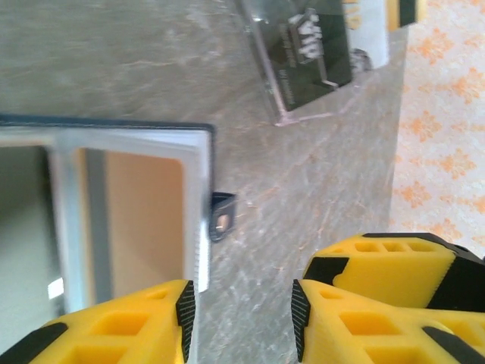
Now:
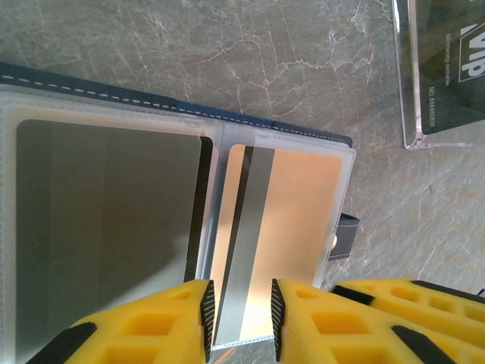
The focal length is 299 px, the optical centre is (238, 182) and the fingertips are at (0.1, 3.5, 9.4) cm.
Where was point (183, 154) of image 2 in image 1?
[17, 165]
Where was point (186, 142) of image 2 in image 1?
[22, 154]
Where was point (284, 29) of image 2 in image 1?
[115, 33]
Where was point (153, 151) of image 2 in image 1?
out of view
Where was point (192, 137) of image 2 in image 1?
[28, 148]
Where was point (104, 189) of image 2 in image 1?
out of view
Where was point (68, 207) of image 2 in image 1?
out of view
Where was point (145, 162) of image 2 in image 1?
out of view
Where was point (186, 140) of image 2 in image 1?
[21, 152]
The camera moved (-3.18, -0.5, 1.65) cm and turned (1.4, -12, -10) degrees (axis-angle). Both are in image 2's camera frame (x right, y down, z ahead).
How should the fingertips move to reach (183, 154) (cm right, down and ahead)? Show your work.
In image 1: (17, 165)
Lens distortion: small
Corrected for the turn = (17, 165) rotated by (-1.4, 12, 10) degrees = (107, 145)
Parallax in x = 107 - 183 = -76 px
Pixels from centre = 107 - 238 = -131 px
Depth = (focal length * move right - pixels from centre * move ahead) / parallax = (299 * (-3.18) - (-131) * 1.65) / (-76) = (-950.82 - (-216.15)) / (-76) = -734.67 / (-76) = 9.7 cm
Right of the camera = (x - centre x) * depth / focal length = (183 - 238) * 9.7 / 299 = -1.8 cm
Down from the camera = (y - centre y) * depth / focal length = (154 - 182) * 9.7 / 299 = -0.9 cm
Offset = (right, down, depth) - fingertips = (-1.8, -0.9, 9.7) - (0.1, 3.5, 9.4) = (-1.9, -4.4, 0.3) cm
Is that point where the fingertips would close? no
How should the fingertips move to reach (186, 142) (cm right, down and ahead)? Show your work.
In image 1: (22, 154)
Lens distortion: small
Corrected for the turn = (22, 154) rotated by (-1.4, 12, 10) degrees = (112, 136)
Parallax in x = 112 - 186 = -74 px
Pixels from centre = 112 - 238 = -126 px
Depth = (focal length * move right - pixels from centre * move ahead) / parallax = (299 * (-3.18) - (-126) * 1.65) / (-74) = (-950.82 - (-207.9)) / (-74) = -742.92 / (-74) = 10.0 cm
Right of the camera = (x - centre x) * depth / focal length = (186 - 238) * 10.0 / 299 = -1.7 cm
Down from the camera = (y - centre y) * depth / focal length = (142 - 182) * 10.0 / 299 = -1.3 cm
Offset = (right, down, depth) - fingertips = (-1.7, -1.3, 10.0) - (0.1, 3.5, 9.4) = (-1.8, -4.8, 0.6) cm
Is that point where the fingertips would close? no
